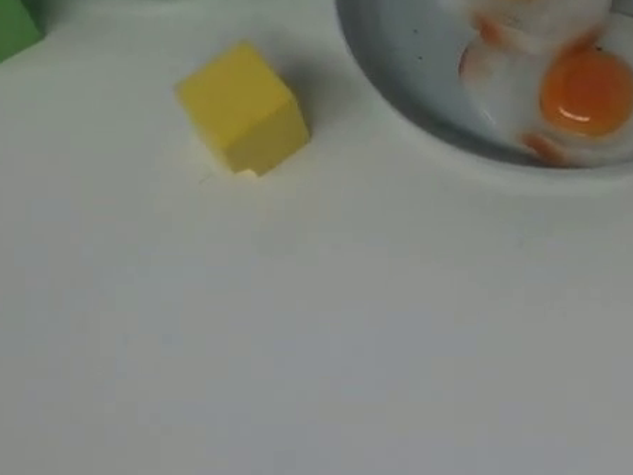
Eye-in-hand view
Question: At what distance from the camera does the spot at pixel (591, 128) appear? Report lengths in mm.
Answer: 483

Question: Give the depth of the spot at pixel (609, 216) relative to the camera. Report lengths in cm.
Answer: 47.9

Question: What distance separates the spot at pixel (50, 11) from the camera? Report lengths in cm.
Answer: 56.1

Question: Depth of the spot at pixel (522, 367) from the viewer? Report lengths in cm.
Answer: 46.0

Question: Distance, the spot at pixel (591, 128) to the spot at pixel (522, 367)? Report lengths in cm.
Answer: 9.6

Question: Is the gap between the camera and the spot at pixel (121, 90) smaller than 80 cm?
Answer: yes

